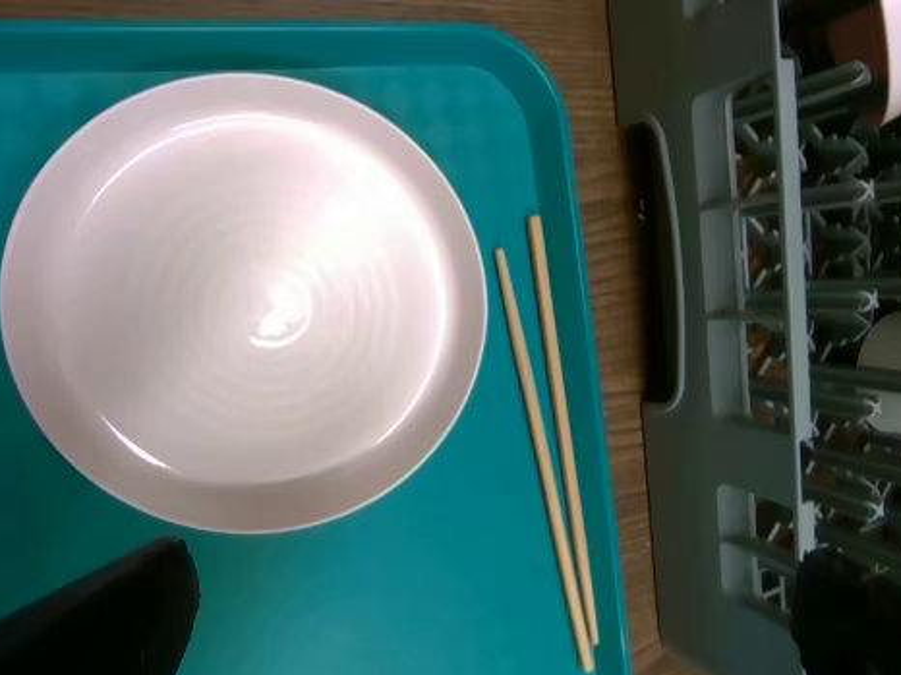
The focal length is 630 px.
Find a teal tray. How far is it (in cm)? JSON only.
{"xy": [399, 600], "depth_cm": 30.6}
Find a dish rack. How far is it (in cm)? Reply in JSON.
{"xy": [776, 213], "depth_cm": 26.5}
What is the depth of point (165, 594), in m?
0.087
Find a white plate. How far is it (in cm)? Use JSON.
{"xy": [244, 283], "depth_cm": 26.3}
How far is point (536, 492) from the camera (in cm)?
33.2
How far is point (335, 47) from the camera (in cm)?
26.8
